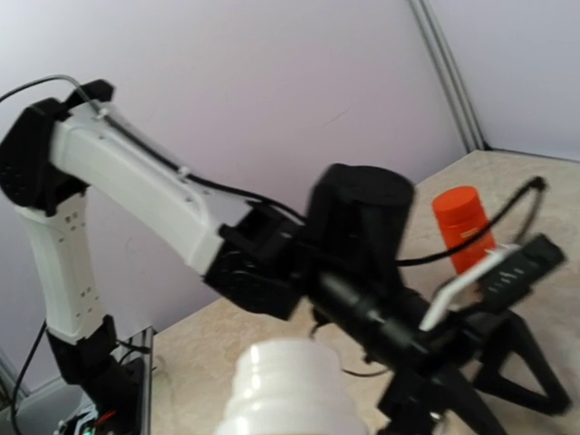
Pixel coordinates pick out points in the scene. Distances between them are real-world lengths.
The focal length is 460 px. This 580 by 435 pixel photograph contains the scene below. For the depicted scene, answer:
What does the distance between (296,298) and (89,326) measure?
31.8 cm

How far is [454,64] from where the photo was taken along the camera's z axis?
2.803ft

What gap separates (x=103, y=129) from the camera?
0.370 m

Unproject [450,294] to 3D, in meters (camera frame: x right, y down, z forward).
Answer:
(0.104, 0.048, 0.278)

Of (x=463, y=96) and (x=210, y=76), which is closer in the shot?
(x=210, y=76)

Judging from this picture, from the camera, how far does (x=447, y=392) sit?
0.236 metres

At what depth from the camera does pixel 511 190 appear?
0.653m

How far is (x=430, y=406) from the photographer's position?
0.243m

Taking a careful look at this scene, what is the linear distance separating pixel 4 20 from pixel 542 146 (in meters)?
0.938

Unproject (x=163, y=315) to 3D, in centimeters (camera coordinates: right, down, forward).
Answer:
(-22.7, 18.3, 83.8)

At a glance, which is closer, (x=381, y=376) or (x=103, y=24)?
(x=381, y=376)

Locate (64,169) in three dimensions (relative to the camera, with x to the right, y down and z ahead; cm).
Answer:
(-19.2, -4.2, 37.9)

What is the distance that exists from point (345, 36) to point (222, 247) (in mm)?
612

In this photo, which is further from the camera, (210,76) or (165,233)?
(210,76)

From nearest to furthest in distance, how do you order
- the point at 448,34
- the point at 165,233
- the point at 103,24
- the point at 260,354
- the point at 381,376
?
the point at 260,354
the point at 165,233
the point at 381,376
the point at 103,24
the point at 448,34

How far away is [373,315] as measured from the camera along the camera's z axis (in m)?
0.318

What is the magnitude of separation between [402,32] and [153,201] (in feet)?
2.247

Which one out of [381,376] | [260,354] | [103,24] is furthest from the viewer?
[103,24]

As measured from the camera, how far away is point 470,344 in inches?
11.51

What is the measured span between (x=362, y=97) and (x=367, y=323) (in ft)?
2.023

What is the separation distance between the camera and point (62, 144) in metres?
0.365

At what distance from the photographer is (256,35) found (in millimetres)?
777

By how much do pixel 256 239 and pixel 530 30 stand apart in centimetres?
56.6
